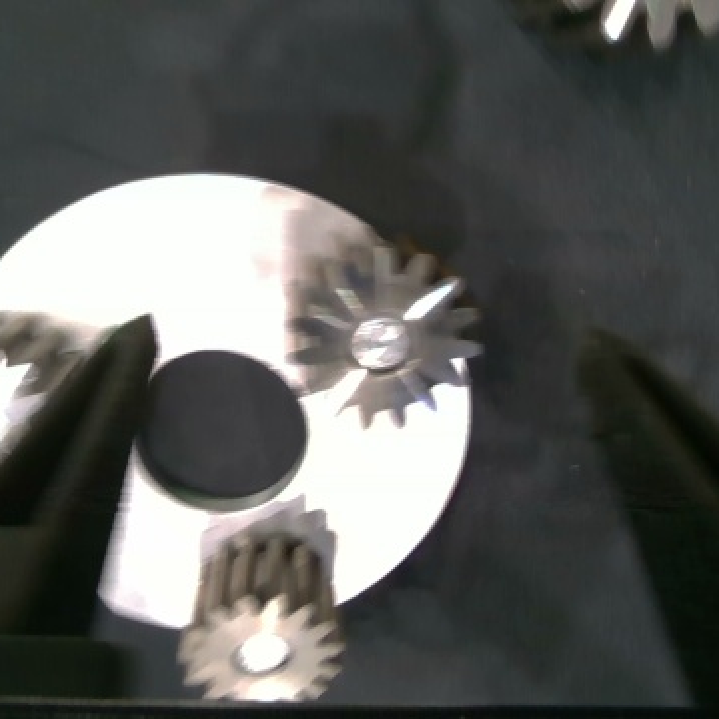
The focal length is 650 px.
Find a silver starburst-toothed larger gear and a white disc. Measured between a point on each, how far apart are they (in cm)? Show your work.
Silver starburst-toothed larger gear: at (262, 648), depth ≈ 17.1 cm
White disc: at (190, 248), depth ≈ 15.7 cm
Gap across the image ≈ 10.5 cm
Depth gap = 17.1 - 15.7 = 1.4 cm
Straight-line distance = sqrt(gap across the image^2 + depth gap^2) = sqrt(10.5^2 + 1.4^2) = 10.6 cm
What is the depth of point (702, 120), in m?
0.16
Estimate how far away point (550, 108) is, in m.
0.15
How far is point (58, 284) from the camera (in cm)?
15.9
